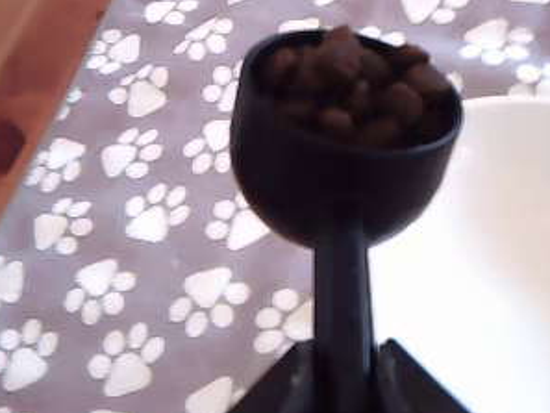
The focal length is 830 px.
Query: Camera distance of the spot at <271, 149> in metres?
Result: 0.151m from the camera.
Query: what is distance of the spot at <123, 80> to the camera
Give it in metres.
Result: The depth is 0.449m.
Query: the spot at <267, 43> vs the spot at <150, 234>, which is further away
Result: Looks like the spot at <150, 234>.
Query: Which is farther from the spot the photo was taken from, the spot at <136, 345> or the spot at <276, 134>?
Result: Looks like the spot at <136, 345>.
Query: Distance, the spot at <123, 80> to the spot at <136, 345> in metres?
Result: Somewhere around 0.155m.
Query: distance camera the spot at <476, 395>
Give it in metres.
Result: Close to 0.222m.
